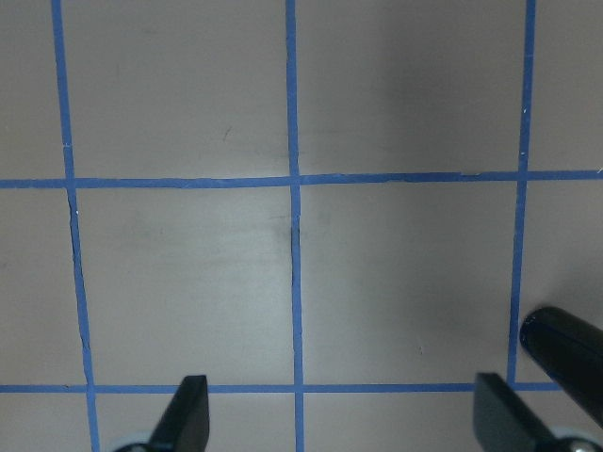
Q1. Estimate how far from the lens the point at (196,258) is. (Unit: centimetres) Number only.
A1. 48

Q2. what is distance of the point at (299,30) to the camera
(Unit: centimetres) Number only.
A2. 44

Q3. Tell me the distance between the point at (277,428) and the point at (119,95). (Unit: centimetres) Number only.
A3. 41

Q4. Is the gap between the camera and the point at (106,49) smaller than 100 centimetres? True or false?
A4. true

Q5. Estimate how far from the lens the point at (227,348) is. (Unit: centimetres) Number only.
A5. 49

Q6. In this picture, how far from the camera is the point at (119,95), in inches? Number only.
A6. 18

